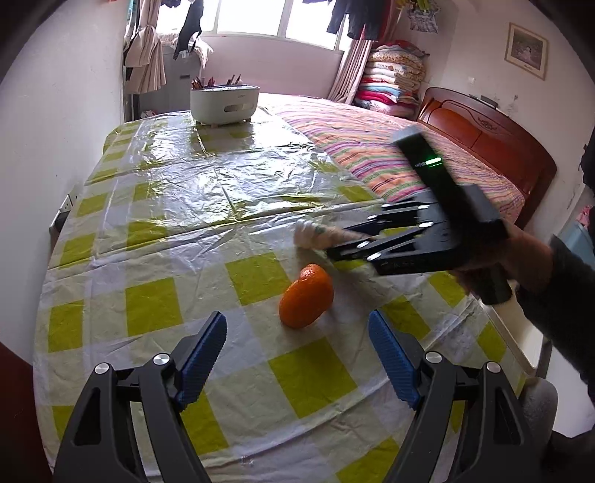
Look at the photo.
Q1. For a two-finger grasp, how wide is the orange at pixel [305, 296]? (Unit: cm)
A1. 3.7 centimetres.

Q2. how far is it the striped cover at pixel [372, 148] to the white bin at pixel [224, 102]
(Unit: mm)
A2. 445 millimetres.

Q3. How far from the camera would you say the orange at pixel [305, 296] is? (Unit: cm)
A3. 18.4 centimetres.

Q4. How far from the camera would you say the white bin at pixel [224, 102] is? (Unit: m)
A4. 0.503 metres.

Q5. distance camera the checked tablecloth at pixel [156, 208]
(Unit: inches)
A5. 10.7 inches.

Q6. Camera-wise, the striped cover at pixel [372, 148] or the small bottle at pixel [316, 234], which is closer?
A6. The small bottle.

